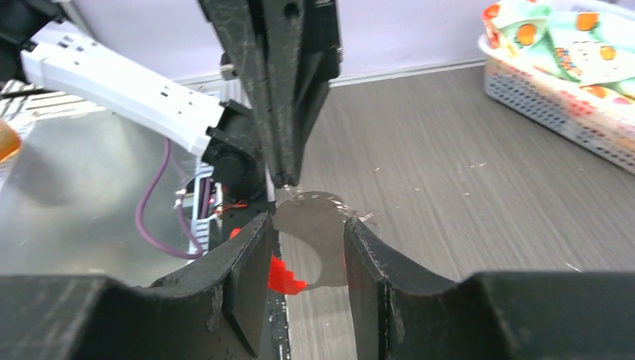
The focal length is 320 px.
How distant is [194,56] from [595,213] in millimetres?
733

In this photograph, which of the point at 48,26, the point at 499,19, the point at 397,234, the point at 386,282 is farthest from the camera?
the point at 499,19

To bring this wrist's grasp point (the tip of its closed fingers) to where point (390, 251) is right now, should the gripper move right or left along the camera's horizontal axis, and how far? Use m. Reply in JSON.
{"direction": "right", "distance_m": 0.027}

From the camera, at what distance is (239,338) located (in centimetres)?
8.4

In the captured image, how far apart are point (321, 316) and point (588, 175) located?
45.5 cm

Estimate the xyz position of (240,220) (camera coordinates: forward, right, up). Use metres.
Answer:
(0.473, -0.106, -0.053)

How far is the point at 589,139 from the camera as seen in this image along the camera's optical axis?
494mm

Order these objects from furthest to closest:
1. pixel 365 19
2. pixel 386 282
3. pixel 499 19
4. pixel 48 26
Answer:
1. pixel 365 19
2. pixel 499 19
3. pixel 48 26
4. pixel 386 282

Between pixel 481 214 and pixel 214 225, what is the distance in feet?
1.266

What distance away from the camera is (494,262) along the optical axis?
42.2 centimetres

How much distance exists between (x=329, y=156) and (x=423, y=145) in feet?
0.526

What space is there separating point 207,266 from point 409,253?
39.0cm

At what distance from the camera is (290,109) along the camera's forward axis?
0.512 ft

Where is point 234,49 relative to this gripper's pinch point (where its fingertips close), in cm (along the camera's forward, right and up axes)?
(0.3, -3.4, 8.1)

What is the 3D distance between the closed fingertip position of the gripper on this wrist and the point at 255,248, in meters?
0.045

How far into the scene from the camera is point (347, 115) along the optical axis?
59.9cm

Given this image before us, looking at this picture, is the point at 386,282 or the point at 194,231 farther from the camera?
the point at 194,231

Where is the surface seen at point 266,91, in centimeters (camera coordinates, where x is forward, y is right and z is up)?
(15.5, -2.2, 4.4)

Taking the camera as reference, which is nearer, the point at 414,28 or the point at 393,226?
the point at 393,226

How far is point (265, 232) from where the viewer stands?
0.416ft

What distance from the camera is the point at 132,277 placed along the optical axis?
17.29 inches

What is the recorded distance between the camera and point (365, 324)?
89 mm

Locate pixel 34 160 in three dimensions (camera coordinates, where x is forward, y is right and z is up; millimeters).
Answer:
(582, -509, 43)

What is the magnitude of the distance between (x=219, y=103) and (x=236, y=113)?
0.078 feet

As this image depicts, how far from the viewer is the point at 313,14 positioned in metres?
0.168

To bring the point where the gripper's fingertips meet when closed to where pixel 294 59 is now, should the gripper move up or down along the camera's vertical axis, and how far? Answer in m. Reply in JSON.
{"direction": "up", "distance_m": 0.076}

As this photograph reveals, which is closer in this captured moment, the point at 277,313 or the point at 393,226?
the point at 277,313
